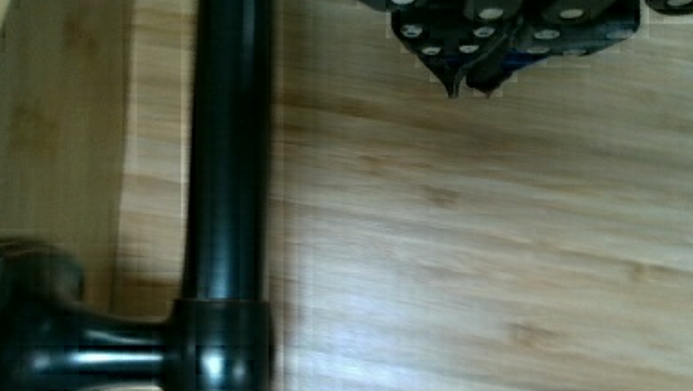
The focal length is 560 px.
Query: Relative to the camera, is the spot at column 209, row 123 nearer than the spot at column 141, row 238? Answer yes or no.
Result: yes
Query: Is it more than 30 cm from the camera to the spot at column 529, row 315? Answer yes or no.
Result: no
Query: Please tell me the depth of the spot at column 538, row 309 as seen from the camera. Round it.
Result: It's roughly 20 cm from the lens.
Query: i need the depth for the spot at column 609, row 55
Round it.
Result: It's 21 cm away.
